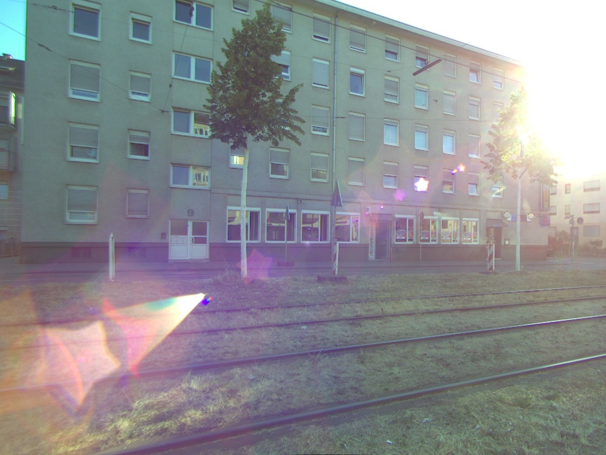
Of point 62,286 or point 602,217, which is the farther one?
point 602,217

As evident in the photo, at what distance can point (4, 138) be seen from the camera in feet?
95.4

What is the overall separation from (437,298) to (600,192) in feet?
164

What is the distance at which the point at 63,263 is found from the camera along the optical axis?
15835 mm

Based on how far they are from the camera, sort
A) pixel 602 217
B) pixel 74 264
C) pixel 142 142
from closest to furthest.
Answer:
1. pixel 74 264
2. pixel 142 142
3. pixel 602 217

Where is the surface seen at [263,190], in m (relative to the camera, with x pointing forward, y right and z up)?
(20.83, -2.15, 1.97)

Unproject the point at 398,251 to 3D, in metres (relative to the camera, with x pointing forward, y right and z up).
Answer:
(24.39, 6.36, -1.54)

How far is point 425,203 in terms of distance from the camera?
82.8 ft

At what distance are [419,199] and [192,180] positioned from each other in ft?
48.9

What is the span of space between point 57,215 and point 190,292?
12.4 m

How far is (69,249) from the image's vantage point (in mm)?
17668

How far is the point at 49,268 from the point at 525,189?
31521 millimetres

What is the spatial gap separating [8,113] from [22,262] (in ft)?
57.9

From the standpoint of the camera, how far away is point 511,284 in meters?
10.8

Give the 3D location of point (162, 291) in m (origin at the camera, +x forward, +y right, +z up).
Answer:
(8.31, -3.02, -1.34)

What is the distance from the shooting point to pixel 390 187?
2413 centimetres

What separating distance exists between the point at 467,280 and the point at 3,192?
3257cm

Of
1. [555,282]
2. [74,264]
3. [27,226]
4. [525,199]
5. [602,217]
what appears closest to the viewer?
[555,282]

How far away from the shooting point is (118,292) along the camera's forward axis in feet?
26.7

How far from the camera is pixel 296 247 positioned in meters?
21.6

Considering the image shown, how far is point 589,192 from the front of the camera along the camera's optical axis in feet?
149

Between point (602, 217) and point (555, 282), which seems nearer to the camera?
point (555, 282)
